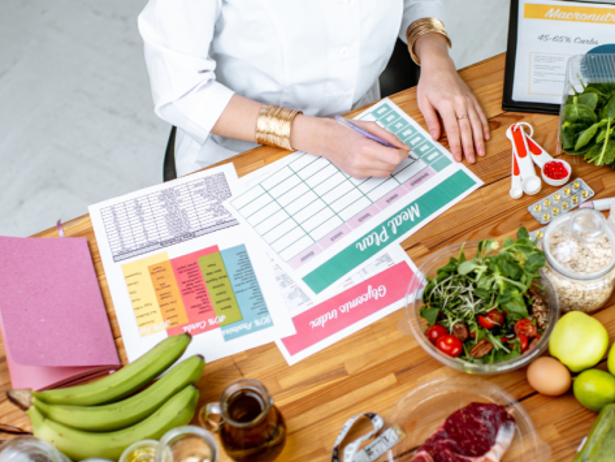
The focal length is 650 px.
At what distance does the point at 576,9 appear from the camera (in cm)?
147

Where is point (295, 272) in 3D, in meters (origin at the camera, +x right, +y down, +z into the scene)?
(-0.02, 0.08, 1.19)

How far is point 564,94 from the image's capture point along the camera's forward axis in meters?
1.25

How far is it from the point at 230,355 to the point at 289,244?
0.24 metres

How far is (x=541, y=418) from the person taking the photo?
3.24 feet

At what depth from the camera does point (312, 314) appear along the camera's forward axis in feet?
3.73

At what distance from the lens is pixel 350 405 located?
1.04 m

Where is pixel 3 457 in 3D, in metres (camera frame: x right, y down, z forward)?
(-0.40, 0.30, 0.87)

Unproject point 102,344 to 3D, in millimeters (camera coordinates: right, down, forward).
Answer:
(-350, 194, 1128)

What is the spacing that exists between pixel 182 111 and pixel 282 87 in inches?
9.4

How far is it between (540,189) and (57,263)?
91cm

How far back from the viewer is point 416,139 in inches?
52.9

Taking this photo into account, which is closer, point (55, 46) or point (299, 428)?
point (299, 428)

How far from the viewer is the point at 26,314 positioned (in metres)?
1.12

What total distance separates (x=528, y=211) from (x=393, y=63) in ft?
2.32

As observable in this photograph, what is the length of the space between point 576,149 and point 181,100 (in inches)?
31.8

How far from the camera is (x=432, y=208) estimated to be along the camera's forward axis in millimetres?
1236

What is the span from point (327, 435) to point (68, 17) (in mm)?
2789

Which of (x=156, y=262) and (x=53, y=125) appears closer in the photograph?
(x=156, y=262)

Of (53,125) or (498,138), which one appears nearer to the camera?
(498,138)

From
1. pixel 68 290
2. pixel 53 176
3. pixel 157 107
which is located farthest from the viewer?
pixel 53 176

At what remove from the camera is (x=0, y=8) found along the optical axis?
10.6 ft

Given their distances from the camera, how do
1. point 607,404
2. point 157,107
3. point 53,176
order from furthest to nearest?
1. point 53,176
2. point 157,107
3. point 607,404
